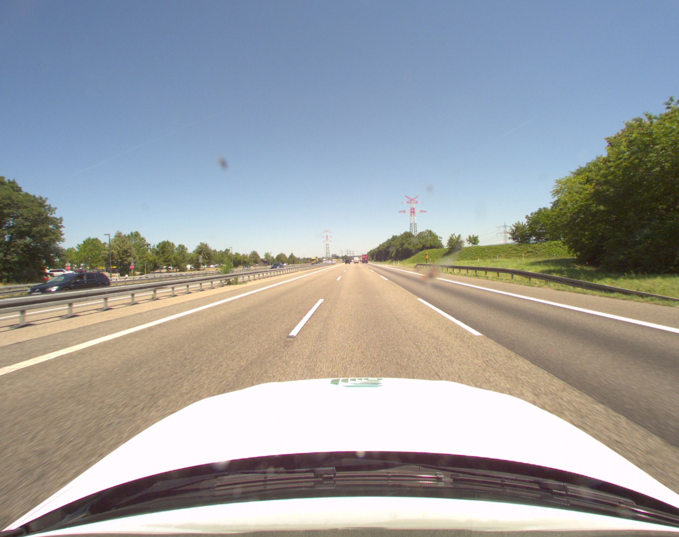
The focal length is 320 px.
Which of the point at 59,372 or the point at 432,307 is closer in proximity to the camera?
the point at 59,372

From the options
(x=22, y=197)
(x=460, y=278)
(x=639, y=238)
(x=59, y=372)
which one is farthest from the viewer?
(x=22, y=197)

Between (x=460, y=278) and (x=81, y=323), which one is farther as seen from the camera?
(x=460, y=278)

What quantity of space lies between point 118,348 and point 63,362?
83 cm

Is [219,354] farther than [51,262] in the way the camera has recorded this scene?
No

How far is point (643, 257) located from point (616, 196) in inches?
174

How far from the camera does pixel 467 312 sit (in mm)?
8787

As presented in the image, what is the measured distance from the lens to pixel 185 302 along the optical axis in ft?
40.6

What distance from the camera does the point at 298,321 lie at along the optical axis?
7.94 meters

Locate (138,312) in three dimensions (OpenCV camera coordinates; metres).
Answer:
(-6.11, 1.31, 10.11)

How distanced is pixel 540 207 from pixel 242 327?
69660 millimetres

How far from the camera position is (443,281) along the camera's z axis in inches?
783

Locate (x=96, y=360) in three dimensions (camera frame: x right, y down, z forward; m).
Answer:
(-3.79, 1.42, 5.22)

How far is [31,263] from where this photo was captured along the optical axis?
45306mm

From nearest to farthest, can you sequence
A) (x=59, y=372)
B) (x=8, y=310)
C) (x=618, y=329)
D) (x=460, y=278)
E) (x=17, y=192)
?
(x=59, y=372), (x=618, y=329), (x=8, y=310), (x=460, y=278), (x=17, y=192)

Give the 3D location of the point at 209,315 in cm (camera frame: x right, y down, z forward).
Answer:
(-366, 129, 924)

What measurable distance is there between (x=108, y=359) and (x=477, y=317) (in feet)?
25.2

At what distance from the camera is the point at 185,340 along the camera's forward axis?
20.8 feet

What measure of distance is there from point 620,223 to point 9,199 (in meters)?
61.9

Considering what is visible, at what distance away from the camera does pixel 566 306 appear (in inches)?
374

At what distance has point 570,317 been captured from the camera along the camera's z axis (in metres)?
7.64

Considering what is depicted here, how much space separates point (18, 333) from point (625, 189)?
25.2 m

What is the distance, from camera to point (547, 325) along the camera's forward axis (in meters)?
6.81
